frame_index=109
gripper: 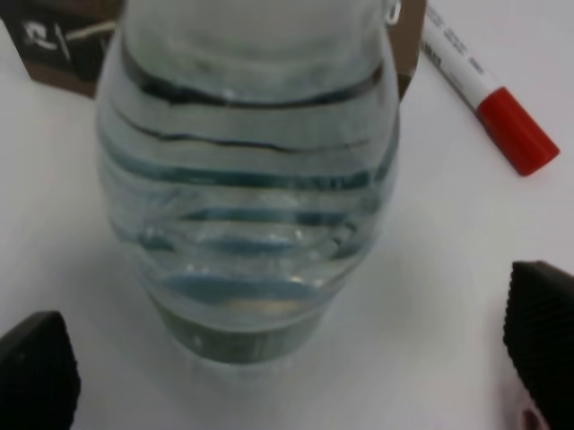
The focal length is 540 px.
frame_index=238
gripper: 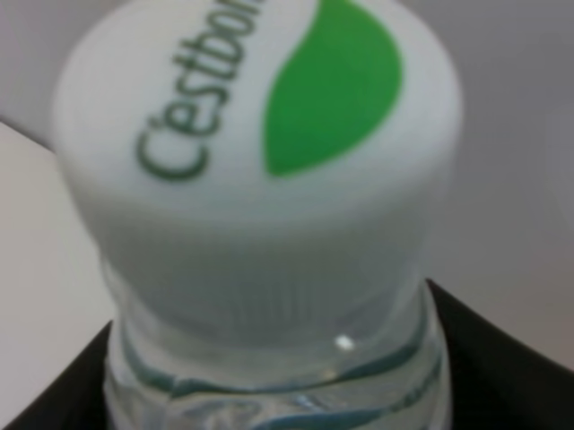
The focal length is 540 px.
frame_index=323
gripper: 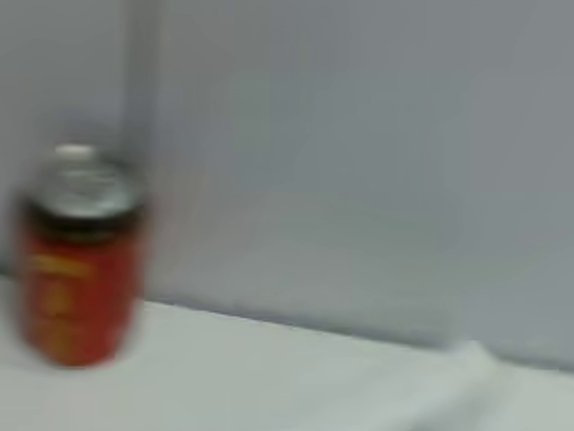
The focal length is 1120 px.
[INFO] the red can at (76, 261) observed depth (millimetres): 572
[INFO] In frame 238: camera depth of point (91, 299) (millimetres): 297
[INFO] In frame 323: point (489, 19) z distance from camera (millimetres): 538
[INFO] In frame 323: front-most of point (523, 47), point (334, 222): point (523, 47)
